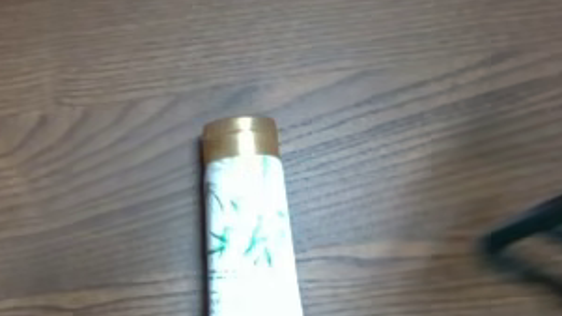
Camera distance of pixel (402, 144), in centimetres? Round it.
43 cm
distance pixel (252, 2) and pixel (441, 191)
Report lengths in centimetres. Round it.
18 cm
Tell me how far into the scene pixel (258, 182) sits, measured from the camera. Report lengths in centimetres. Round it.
37 cm
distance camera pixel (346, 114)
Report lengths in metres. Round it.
0.43 m
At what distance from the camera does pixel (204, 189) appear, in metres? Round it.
0.39 m
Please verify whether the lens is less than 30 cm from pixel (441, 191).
Nope
